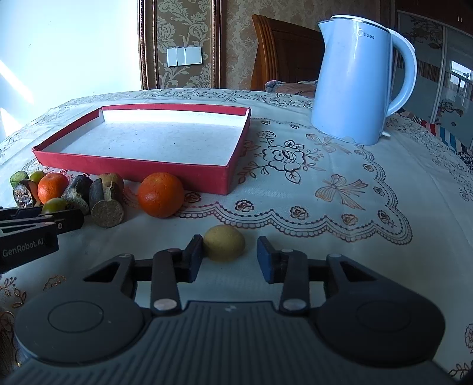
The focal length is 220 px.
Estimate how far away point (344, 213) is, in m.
0.199
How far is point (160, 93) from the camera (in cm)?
60.4
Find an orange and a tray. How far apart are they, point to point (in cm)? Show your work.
Orange: pixel (161, 191), depth ≈ 18.2 cm
Tray: pixel (191, 142), depth ≈ 31.2 cm
Offset across the image ≈ 6.9 cm
Depth offset = 31.2 - 18.2 = 13.0 cm
Distance = sqrt(offset across the image^2 + depth offset^2) = sqrt(6.9^2 + 13.0^2) = 14.7 cm
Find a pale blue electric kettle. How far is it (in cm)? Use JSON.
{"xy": [352, 108], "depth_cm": 32.3}
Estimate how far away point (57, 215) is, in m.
0.136
